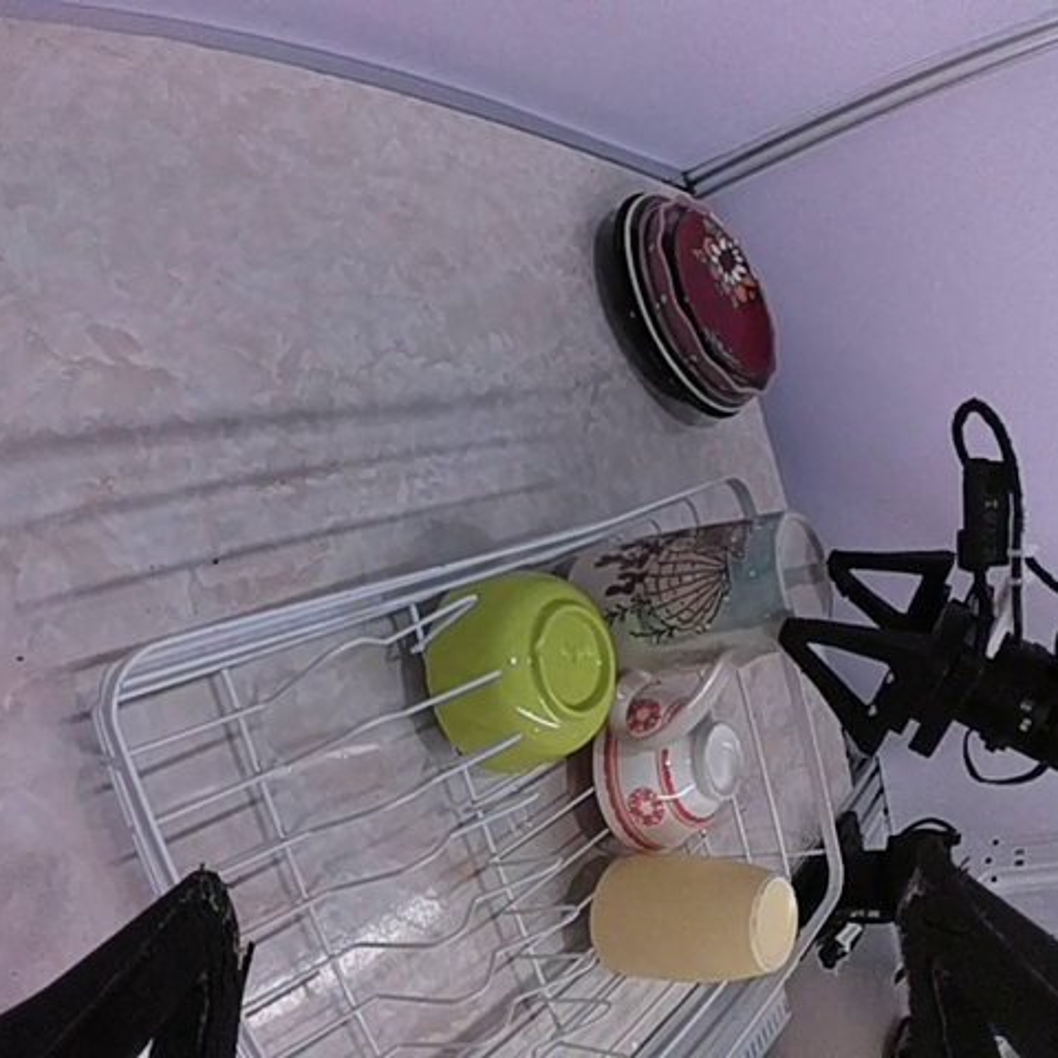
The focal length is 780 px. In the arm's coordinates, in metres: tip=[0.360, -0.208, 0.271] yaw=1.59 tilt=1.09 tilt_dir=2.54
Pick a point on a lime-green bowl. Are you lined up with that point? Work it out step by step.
Lime-green bowl: at (534, 629)
Where the gripper would land if lowered vertically: (86, 817)
Gap right in the picture ~ 0.188 m
Gap up in the picture ~ 0.100 m
Picture right, in the arm's axes = (cos(yaw), sin(yaw)) = (cos(1.59), sin(1.59)) = (-0.019, 1.000)
Picture up, in the arm's axes = (-sin(yaw), cos(yaw)) = (-1.000, -0.019)
Move = gap right * picture right + gap up * picture up = 0.188 * (-0.019, 1.000) + 0.100 * (-1.000, -0.019) = (-0.104, 0.186) m
Target = tip + move = (0.360, -0.208) + (-0.104, 0.186) = (0.256, -0.022) m
Distance to move = sqrt((-0.104)**2 + 0.186**2) = 0.213 m
Lined up (within 0.02 m)? 0.213 >= 0.02, so no
